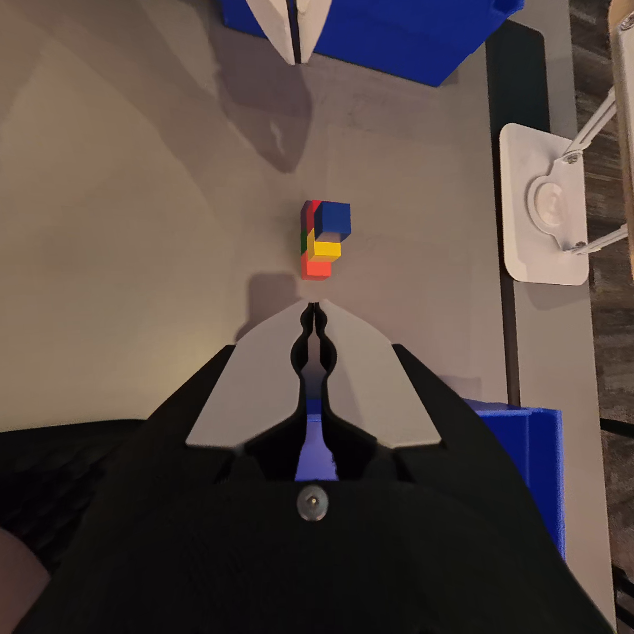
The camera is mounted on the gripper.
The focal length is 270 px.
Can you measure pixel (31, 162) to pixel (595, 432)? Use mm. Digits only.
739

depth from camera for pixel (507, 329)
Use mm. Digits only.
359

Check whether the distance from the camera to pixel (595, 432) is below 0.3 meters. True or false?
False.

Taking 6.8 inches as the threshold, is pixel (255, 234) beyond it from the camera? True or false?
True.

